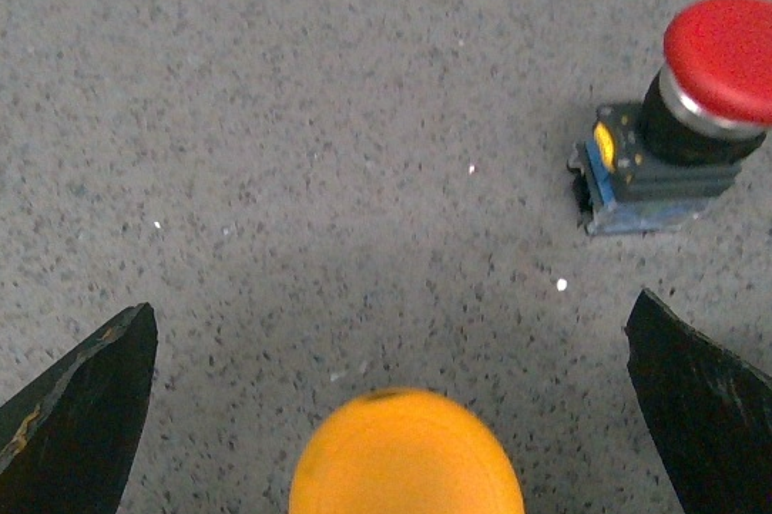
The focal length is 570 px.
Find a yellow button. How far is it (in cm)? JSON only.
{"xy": [402, 460], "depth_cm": 8.7}
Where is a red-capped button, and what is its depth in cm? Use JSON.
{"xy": [724, 46], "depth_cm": 12.9}
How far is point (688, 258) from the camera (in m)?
0.184
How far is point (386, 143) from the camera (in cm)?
21.0
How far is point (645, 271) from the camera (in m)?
0.182
